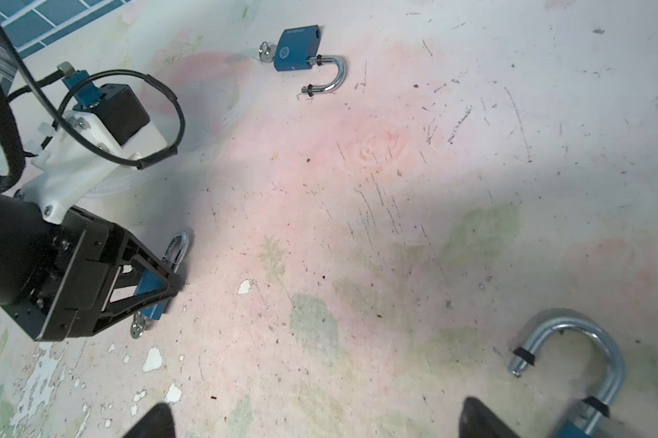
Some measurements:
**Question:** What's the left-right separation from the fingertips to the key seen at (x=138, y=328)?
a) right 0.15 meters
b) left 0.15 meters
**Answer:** b

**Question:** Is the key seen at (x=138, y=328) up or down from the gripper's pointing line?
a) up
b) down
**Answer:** b

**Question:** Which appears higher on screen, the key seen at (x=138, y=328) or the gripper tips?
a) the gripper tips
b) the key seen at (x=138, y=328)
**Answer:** b

